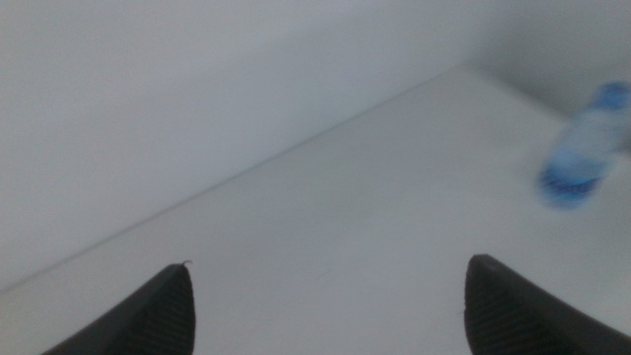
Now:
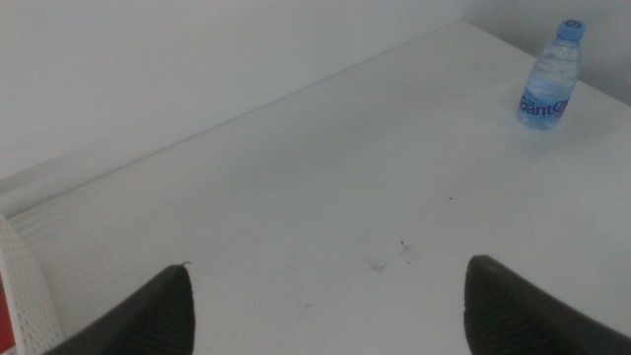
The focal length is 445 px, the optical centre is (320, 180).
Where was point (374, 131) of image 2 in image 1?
[365, 209]
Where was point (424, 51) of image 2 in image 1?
[420, 106]
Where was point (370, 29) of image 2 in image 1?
[358, 82]
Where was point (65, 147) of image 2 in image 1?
out of view
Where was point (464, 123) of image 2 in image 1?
[475, 200]
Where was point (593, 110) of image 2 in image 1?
[625, 185]
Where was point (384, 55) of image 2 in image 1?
[374, 110]
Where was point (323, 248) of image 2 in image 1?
out of view
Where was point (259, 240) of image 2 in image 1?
out of view
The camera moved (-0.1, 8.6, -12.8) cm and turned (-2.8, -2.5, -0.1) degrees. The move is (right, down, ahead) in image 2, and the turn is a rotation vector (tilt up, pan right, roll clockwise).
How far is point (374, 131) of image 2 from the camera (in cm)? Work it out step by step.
In image 1: (365, 209)
Lens distortion: small
Corrected for the turn = (365, 209) rotated by (2.8, 2.5, 0.1) degrees = (385, 187)
Parallax in y = 187 − 131 = 56 px
Pixels from centre = 187 − 180 = 7 px
Depth = (focal length × move down − pixels from centre × move ahead) / parallax = (445 × 8.6 − 7 × (-12.8)) / 56 = (3827 − (-89.6)) / 56 = 3916.6 / 56 = 69.9 cm
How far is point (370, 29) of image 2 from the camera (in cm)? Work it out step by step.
In image 1: (358, 82)
Lens distortion: small
Corrected for the turn = (358, 82) rotated by (2.8, 2.5, 0.1) degrees = (378, 58)
Parallax in y = 58 − 29 = 29 px
Pixels from centre = 58 − 180 = -122 px
Depth = (focal length × move down − pixels from centre × move ahead) / parallax = (445 × 8.6 − (-122) × (-12.8)) / 29 = (3827 − 1561.6) / 29 = 2265.4 / 29 = 78.1 cm
